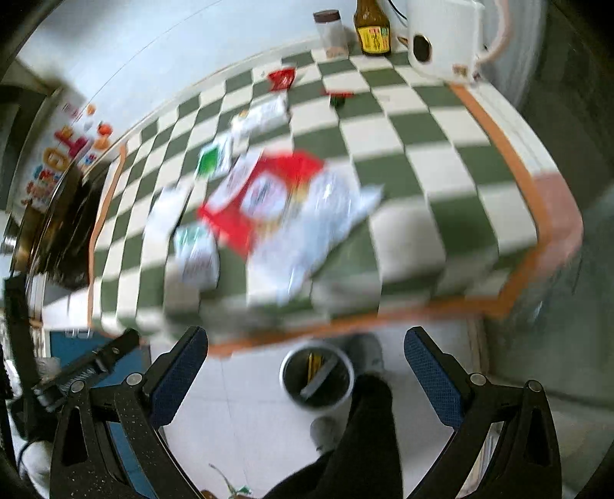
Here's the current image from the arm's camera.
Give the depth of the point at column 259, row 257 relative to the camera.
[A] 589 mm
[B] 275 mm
[B] 275 mm
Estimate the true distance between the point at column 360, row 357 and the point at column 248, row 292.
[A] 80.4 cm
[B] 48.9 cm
[A] 80.4 cm
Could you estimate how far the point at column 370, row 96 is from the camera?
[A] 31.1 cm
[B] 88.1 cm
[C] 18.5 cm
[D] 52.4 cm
[A] 31.1 cm
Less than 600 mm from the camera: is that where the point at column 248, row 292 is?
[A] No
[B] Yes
[B] Yes
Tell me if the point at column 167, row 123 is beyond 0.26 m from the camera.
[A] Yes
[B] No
[A] Yes
